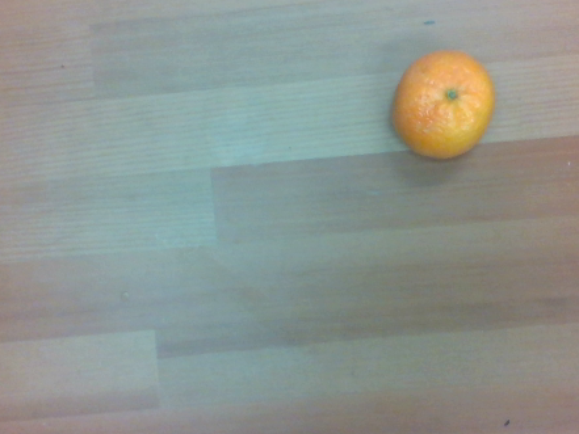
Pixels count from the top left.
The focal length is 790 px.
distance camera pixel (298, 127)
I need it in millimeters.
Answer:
437
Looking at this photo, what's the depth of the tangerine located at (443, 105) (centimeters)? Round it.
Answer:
39
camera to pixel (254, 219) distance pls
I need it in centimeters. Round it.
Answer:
44
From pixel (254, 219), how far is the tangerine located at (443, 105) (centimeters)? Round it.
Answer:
12
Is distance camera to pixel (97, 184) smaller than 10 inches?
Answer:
no
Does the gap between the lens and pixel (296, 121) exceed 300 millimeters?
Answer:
yes
